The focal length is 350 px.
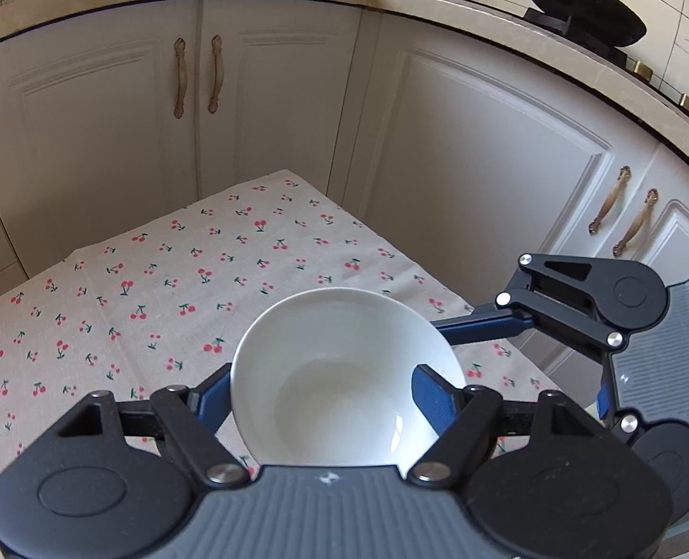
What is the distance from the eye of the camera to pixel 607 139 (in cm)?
41.8

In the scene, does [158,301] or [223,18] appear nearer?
[158,301]

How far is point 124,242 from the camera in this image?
0.998 ft

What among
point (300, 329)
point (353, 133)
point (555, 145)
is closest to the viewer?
point (300, 329)

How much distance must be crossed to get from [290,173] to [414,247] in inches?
18.49

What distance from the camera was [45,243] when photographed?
42.9 centimetres

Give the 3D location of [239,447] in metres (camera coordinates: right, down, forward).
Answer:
(-0.068, 0.111, 0.205)

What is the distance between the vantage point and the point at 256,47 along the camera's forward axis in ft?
1.685

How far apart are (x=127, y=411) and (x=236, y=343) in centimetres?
18.0

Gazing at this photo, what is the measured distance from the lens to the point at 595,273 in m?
0.143

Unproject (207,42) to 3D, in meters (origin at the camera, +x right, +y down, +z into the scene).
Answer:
(-0.215, -0.384, 0.441)

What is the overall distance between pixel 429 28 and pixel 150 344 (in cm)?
68.8

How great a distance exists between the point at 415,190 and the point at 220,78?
0.470 metres

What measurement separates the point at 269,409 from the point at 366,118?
2.470 ft

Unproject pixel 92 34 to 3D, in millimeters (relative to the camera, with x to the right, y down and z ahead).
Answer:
(-339, -342, 296)

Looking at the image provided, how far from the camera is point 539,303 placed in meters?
0.151

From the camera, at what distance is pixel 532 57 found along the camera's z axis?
0.438 m

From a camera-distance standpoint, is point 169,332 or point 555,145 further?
point 555,145

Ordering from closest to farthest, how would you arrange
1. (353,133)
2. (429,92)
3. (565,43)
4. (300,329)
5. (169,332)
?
(300,329) < (169,332) < (565,43) < (429,92) < (353,133)

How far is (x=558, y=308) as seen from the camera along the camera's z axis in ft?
0.472

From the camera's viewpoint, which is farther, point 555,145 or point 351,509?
point 555,145

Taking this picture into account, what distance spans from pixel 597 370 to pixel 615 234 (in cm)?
28.9

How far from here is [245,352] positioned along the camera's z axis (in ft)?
0.462
